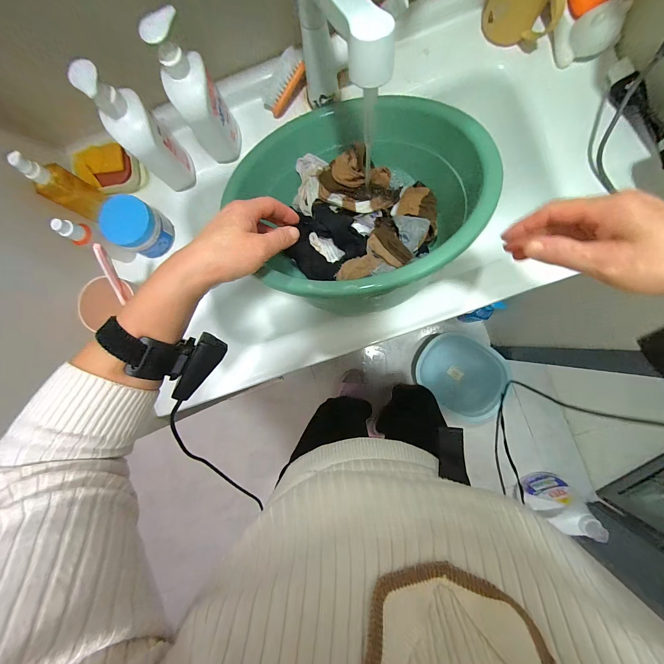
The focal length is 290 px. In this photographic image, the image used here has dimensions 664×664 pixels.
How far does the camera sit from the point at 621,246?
8.21 inches

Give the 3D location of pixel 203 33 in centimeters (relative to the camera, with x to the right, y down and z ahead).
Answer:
(-20.3, -47.3, 45.8)

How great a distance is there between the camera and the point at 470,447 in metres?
1.08

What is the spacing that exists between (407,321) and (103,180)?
57.7 centimetres

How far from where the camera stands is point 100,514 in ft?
0.65

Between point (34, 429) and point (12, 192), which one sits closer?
point (34, 429)

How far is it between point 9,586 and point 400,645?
20.5 cm

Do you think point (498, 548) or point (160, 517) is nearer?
point (498, 548)

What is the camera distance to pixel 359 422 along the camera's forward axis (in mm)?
797

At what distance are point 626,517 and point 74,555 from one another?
5.396 feet

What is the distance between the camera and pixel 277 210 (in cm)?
32.4

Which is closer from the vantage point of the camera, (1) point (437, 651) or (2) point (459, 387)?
(1) point (437, 651)

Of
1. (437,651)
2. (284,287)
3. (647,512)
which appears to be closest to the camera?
(437,651)

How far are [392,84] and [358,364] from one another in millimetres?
985

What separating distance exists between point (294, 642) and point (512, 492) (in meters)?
1.38

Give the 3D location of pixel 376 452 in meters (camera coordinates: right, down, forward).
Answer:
(0.065, 0.177, 0.426)

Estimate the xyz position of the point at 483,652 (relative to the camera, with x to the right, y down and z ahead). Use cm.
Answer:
(7.9, 16.8, 15.1)

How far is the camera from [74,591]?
152mm

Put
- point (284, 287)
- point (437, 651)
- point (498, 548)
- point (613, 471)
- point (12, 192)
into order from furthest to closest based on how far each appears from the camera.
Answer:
point (613, 471) → point (12, 192) → point (284, 287) → point (498, 548) → point (437, 651)

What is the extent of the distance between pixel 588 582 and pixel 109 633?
273 mm

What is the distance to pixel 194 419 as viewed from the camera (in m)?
1.21

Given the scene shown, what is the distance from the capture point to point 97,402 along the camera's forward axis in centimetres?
23.2

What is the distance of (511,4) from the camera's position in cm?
43.8
